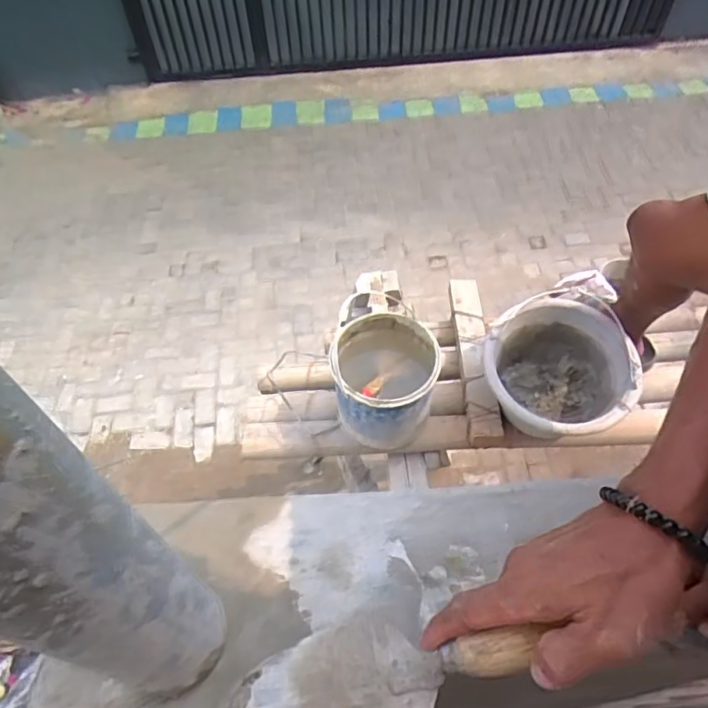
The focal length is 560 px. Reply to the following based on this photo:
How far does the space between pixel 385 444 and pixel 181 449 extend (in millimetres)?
1646

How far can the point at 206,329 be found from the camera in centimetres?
271.7

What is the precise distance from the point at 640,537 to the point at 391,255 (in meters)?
2.660

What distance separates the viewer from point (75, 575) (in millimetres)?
215

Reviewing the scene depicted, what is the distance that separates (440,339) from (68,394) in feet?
6.255

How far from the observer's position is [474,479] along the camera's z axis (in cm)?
232.4

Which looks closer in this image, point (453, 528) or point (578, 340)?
point (453, 528)

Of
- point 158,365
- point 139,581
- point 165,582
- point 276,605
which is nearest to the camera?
point 139,581

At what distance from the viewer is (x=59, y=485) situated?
19.5 centimetres

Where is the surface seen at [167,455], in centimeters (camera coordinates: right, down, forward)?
(-77.4, 41.8, 232.5)

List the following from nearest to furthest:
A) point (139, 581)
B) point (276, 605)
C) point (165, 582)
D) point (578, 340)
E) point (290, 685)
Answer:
1. point (139, 581)
2. point (165, 582)
3. point (290, 685)
4. point (276, 605)
5. point (578, 340)

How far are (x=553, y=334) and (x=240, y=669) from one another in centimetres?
79.7

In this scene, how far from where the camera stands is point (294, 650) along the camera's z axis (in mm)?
379

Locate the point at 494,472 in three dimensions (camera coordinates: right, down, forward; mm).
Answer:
(559, 471, 2278)

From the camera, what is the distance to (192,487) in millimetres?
2326

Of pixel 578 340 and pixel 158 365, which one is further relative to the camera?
pixel 158 365

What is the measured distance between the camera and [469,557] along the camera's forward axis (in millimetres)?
442

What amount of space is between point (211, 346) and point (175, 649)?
8.006ft

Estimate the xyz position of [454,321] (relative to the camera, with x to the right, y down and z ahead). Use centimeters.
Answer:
(20.5, -6.7, 115.8)

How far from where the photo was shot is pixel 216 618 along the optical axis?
0.389 metres

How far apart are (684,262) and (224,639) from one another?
648mm

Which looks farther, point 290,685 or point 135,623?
point 290,685

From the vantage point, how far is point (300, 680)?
36.6cm
